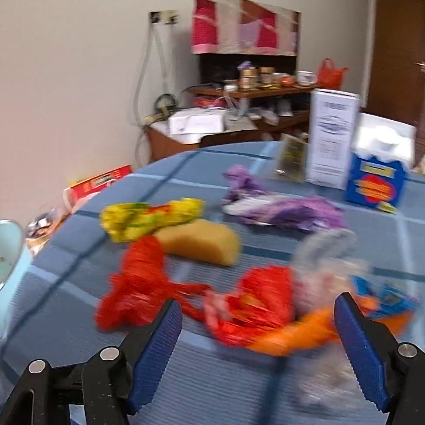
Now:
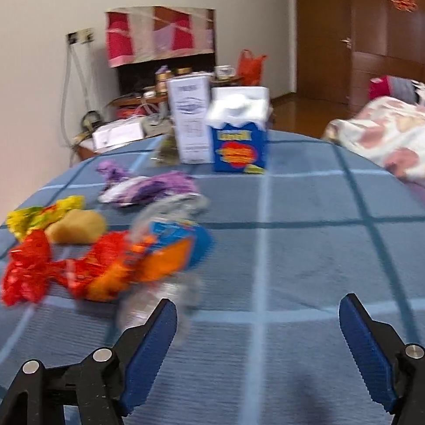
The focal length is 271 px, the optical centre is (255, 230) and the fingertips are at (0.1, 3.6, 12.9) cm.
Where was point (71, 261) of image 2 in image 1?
[216, 293]
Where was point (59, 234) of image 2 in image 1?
[179, 246]
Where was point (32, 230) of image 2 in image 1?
[139, 234]
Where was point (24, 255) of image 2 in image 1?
[141, 270]
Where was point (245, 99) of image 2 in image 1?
[396, 135]
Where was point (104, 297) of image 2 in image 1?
[279, 352]
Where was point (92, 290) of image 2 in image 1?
[265, 343]
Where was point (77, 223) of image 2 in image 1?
[209, 238]
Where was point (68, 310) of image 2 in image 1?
[207, 353]
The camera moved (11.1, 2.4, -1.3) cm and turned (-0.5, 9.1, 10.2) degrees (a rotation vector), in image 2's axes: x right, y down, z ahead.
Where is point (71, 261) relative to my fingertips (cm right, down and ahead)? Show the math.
Same point in image 1: (216, 293)
Lens distortion: too large to triangulate
Depth: about 19.9 cm
Right of the camera: about -16.3 cm
Down from the camera: about 2.8 cm
Offset = (right, down, depth) - fingertips = (-16.3, 2.8, 19.9) - (0.1, 3.6, 12.9) = (-16.4, -0.8, 7.0) cm
Would closing now pinch that exact spot? no
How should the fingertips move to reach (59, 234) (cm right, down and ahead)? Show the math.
Same point in image 1: (179, 246)
Lens distortion: too large to triangulate
Depth: about 24.2 cm
Right of the camera: about -21.7 cm
Down from the camera: about 0.4 cm
Offset = (right, down, depth) - fingertips = (-21.7, 0.4, 24.2) - (0.1, 3.6, 12.9) = (-21.8, -3.2, 11.3) cm
Would closing now pinch that exact spot? no
